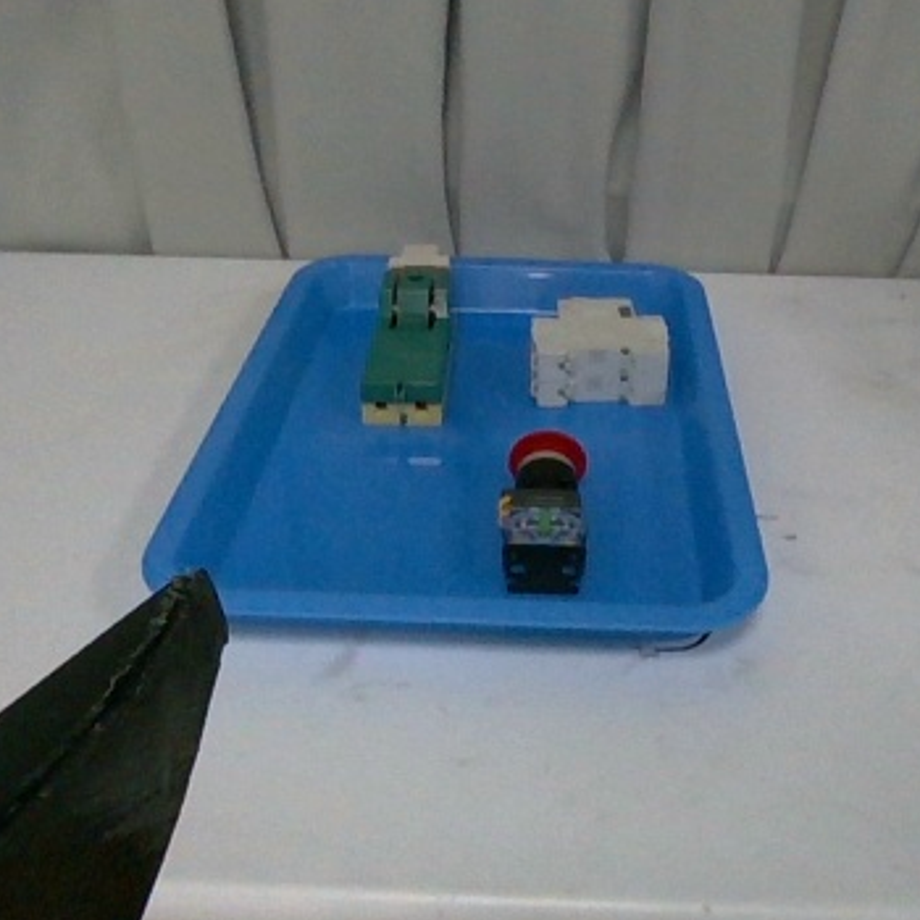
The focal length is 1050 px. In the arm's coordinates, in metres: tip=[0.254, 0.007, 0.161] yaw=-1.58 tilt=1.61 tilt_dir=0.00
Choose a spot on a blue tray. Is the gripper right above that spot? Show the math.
Blue tray: at (324, 506)
Spot straight below the gripper: below the picture
Offset right in the picture: about -0.107 m
Offset up in the picture: about 0.347 m
Picture right, in the arm's axes = (cos(yaw), sin(yaw)) = (cos(-1.58), sin(-1.58)) = (-0.009, -1.000)
Picture up, in the arm's axes = (-sin(yaw), cos(yaw)) = (1.000, -0.009)
Move = offset right * picture right + offset up * picture up = -0.107 * (-0.009, -1.000) + 0.347 * (1.000, -0.009) = (0.348, 0.104) m
Goal = tip + move = (0.254, 0.007) + (0.348, 0.104) = (0.602, 0.111) m
Distance to move = sqrt(0.348^2 + 0.104^2) = 0.363 m
Lined up (within 0.02 m)? 0.363 >= 0.02, so no
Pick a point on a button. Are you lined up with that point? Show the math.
Button: at (545, 500)
Spot straight below the gripper: below the picture
Offset right in the picture: about 0.001 m
Offset up in the picture: about 0.307 m
Picture right, in the arm's axes = (cos(yaw), sin(yaw)) = (cos(-1.58), sin(-1.58)) = (-0.009, -1.000)
Picture up, in the arm's axes = (-sin(yaw), cos(yaw)) = (1.000, -0.009)
Move = offset right * picture right + offset up * picture up = 0.001 * (-0.009, -1.000) + 0.307 * (1.000, -0.009) = (0.307, -0.004) m
Goal = tip + move = (0.254, 0.007) + (0.307, -0.004) = (0.561, 0.003) m
Distance to move = sqrt(0.307^2 + (-0.004)^2) = 0.307 m
Lined up (within 0.02 m)? 0.307 >= 0.02, so no
